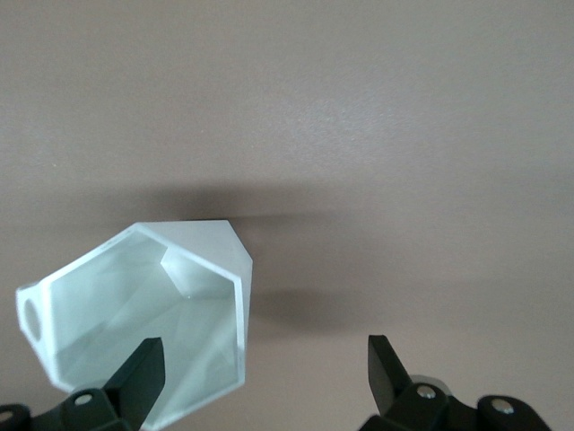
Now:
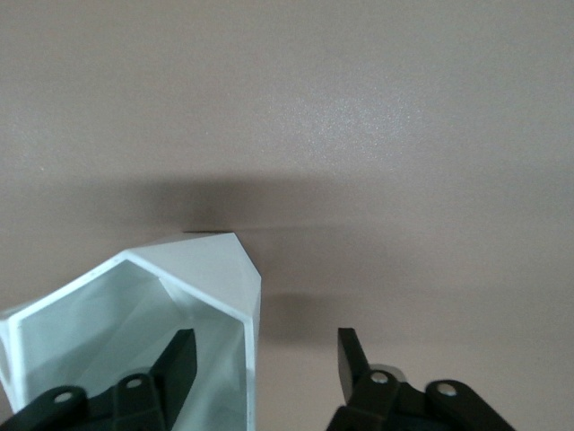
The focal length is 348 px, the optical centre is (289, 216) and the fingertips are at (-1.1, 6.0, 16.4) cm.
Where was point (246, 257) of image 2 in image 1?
[239, 241]
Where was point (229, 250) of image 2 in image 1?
[224, 232]
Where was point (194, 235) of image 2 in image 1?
[192, 220]
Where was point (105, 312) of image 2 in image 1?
[115, 286]
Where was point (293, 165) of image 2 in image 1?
[280, 159]
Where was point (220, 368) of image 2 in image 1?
[214, 341]
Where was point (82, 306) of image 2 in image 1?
[97, 279]
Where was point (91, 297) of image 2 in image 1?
[105, 271]
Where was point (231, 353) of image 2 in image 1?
[226, 328]
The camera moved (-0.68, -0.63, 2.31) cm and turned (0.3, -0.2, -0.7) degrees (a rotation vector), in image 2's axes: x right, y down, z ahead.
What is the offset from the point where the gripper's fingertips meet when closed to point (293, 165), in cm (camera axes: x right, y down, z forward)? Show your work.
In image 1: (280, 159)
Lens distortion: small
Without the rotation = (280, 159) rotated by (-0.3, 0.2, 0.7) degrees = (282, 161)
Shift in x = 282 − 293 = -11 px
Pixels from centre = 282 − 289 = -7 px
Depth = (focal length × move right − pixels from centre × move ahead) ÷ shift = (348 × (-0.68) − (-7) × 2.31) ÷ (-11) = (-236.64 − (-16.17)) ÷ (-11) = -220.47 ÷ (-11) = 20.0 cm
Right of the camera = (x − centre x) × depth ÷ focal length = (293 − 289) × 20.0 ÷ 348 = 0.2 cm
Down from the camera = (y − centre y) × depth ÷ focal length = (165 − 216) × 20.0 ÷ 348 = -2.9 cm
Offset = (right, down, depth) − fingertips = (0.2, -2.9, 20.0) − (-1.1, 6.0, 16.4) = (1.3, -8.9, 3.6) cm
Is that point where the fingertips would close? no
